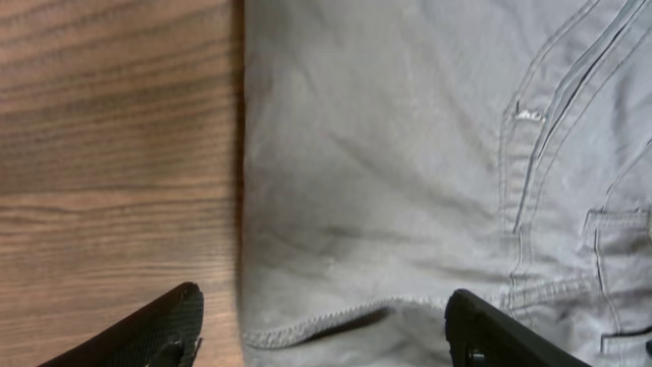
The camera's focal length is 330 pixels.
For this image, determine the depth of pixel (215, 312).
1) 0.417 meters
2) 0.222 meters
2

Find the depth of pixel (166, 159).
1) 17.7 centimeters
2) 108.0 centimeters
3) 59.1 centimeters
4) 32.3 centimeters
1

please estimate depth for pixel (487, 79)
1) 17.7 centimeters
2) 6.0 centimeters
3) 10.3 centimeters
1

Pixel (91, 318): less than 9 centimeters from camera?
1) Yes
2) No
2

